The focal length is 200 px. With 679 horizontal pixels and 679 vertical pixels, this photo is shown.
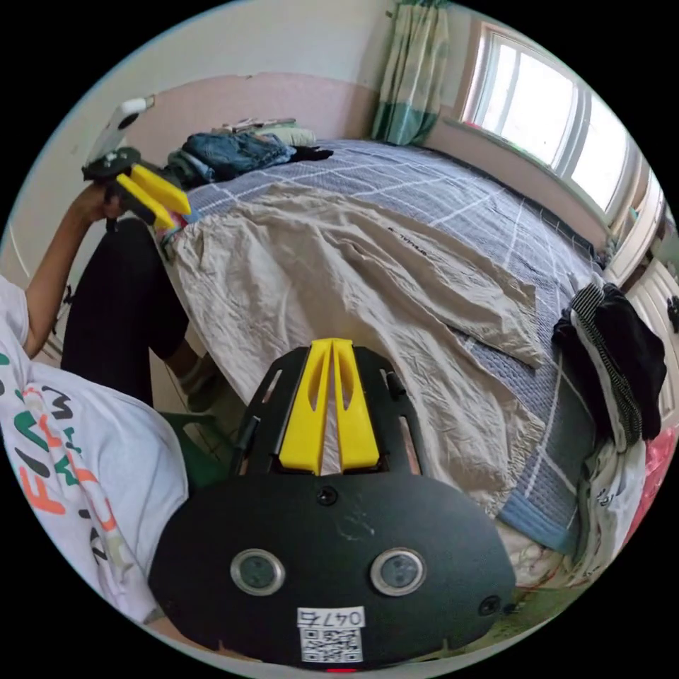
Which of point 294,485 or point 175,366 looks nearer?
point 294,485

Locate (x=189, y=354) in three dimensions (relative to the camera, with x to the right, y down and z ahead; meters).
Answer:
(-0.414, 0.027, 0.446)

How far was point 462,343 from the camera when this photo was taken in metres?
0.222

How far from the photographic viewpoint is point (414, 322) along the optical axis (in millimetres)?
214

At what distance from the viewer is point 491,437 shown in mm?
155

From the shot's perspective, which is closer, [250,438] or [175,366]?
[250,438]

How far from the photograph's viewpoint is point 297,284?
0.215 meters

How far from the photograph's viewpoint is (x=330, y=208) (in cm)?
28.3

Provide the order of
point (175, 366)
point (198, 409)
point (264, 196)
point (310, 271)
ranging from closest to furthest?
1. point (310, 271)
2. point (264, 196)
3. point (175, 366)
4. point (198, 409)

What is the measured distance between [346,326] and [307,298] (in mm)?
56

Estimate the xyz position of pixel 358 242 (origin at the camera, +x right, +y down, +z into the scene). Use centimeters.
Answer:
(2.2, -13.6, 24.3)

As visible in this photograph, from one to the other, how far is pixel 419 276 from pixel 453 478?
0.241m

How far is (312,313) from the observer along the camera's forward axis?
7.86 inches

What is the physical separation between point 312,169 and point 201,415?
872 millimetres

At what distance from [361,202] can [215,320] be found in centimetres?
35.6

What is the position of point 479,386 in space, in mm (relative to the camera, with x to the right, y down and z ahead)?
(151, 46, 186)

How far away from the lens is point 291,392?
8.2 centimetres

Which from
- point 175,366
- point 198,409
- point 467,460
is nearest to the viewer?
point 467,460

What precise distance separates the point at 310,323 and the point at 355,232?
15.3cm

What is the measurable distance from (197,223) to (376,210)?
337 mm

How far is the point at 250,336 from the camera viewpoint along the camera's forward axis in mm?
190

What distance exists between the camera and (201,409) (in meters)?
0.539
